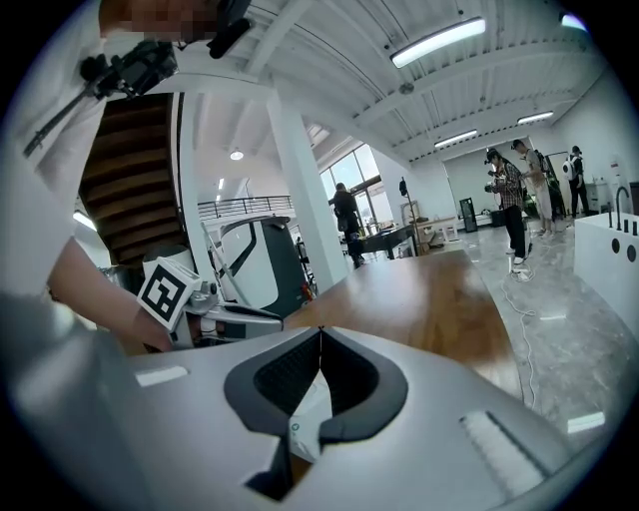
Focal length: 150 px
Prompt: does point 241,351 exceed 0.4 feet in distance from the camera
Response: No.

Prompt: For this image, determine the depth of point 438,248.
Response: 10 feet.

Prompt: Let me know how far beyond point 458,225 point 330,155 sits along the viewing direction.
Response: 8 feet.

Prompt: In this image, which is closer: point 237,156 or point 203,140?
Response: Point 203,140.

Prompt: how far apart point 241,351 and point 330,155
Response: 26 feet.

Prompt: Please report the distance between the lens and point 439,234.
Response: 13 feet.

